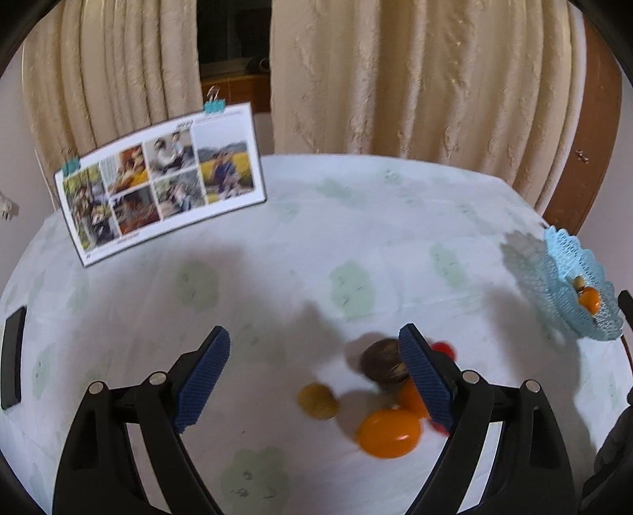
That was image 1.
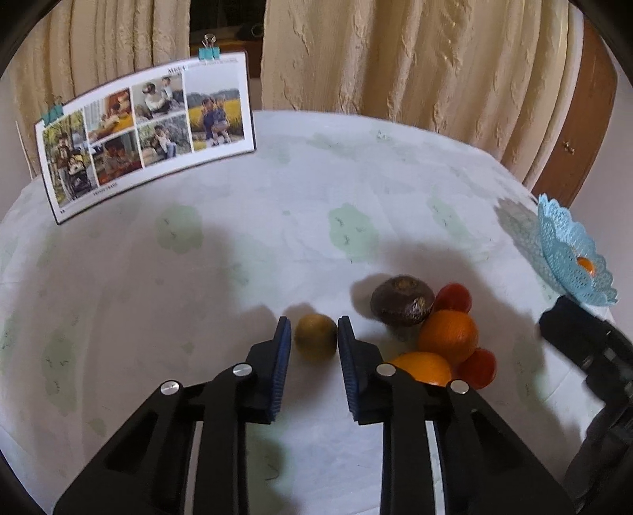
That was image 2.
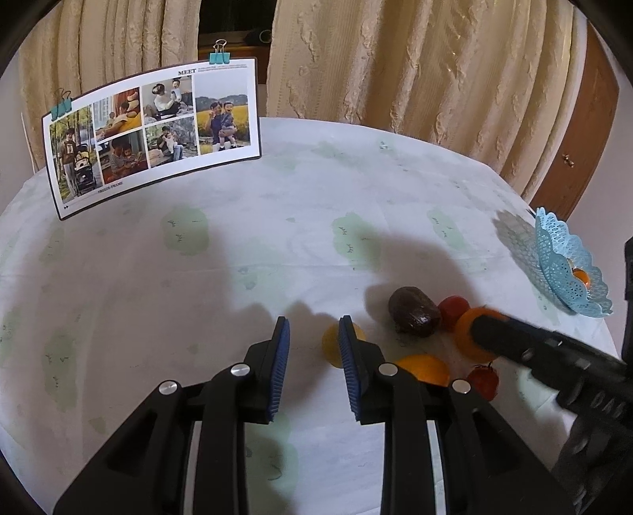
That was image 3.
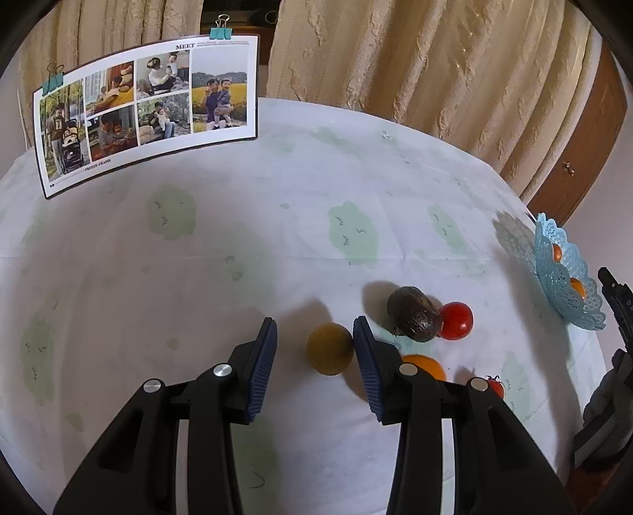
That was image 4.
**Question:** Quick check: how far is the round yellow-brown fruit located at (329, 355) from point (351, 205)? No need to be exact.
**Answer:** approx 15 centimeters

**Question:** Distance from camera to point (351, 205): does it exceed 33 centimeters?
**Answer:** No.

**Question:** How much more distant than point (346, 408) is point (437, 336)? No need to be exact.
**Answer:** By about 4 centimeters.

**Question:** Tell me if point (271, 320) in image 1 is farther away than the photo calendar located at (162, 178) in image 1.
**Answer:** No.

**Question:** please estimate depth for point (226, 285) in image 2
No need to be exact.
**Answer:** Maybe 16 centimeters.

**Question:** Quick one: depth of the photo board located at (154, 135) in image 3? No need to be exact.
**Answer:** Close to 21 centimeters.

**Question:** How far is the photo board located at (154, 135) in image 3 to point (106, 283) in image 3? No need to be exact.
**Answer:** ~18 centimeters

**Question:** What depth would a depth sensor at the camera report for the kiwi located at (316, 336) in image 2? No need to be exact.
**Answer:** Its depth is about 12 centimeters.

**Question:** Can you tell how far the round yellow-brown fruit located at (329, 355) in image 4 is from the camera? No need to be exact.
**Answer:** Somewhere near 11 centimeters.

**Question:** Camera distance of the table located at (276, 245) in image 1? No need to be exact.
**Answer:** About 27 centimeters.

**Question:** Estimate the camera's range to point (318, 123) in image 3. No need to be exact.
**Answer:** Estimated at 36 centimeters.

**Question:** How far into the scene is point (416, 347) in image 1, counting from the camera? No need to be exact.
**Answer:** That's 9 centimeters.

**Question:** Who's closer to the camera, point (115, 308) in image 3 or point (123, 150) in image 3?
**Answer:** Point (115, 308) in image 3 is in front.

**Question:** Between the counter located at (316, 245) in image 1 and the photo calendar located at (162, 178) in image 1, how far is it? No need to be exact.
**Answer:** About 21 centimeters, straight-line.

